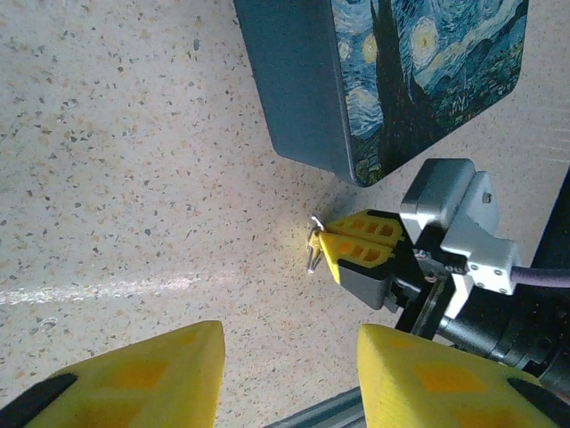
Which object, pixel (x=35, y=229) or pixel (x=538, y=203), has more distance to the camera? pixel (x=538, y=203)
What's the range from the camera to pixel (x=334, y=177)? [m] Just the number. 0.273
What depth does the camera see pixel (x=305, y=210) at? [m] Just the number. 0.265
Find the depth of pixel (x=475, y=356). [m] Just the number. 0.071
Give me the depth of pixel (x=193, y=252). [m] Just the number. 0.219
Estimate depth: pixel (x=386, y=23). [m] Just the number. 0.155
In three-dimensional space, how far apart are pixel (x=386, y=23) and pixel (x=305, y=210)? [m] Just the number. 0.141
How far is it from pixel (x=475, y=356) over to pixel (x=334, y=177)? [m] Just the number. 0.210
